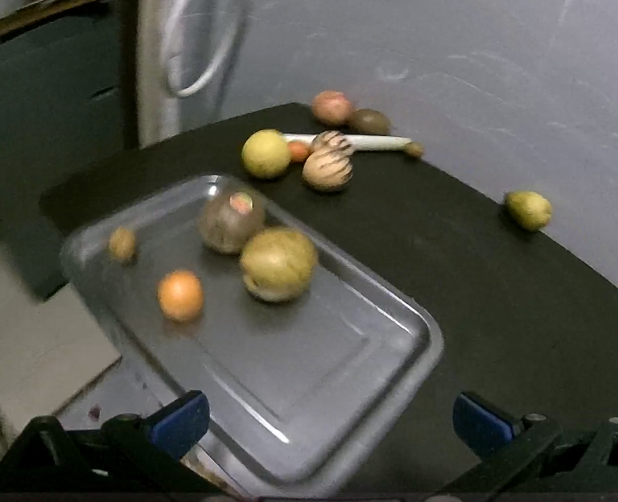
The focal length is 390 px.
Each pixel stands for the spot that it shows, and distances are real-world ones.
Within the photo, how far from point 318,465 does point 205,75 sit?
716 mm

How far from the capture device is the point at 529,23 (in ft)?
1.277

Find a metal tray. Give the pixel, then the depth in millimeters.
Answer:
[328,388], 264 millimeters

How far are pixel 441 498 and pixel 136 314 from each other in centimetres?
28.1

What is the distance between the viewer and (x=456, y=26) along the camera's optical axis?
0.457 m

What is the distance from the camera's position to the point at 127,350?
242mm

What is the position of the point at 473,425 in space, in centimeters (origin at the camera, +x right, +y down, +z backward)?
(5.8, 6.0, -11.5)

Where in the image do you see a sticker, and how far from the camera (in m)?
[241,203], 0.333 m

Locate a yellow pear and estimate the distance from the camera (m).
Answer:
[528, 210], 0.468 m

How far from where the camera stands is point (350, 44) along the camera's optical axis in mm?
574

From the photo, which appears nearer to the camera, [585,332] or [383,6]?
[585,332]

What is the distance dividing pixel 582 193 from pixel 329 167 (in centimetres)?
36.6

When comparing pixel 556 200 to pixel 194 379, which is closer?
pixel 194 379

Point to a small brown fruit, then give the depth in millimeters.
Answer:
[123, 244], 309 millimeters

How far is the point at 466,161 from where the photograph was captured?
0.548m

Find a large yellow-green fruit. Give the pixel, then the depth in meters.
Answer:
[278,264], 0.286 meters

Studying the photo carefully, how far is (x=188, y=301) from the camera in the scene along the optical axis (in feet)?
0.899

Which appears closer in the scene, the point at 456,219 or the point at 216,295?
the point at 216,295

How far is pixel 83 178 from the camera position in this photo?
1.345 feet

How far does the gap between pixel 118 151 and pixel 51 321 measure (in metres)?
0.600

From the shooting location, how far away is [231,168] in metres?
0.466

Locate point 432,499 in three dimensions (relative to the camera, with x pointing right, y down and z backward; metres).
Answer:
(0.021, 0.043, -0.054)
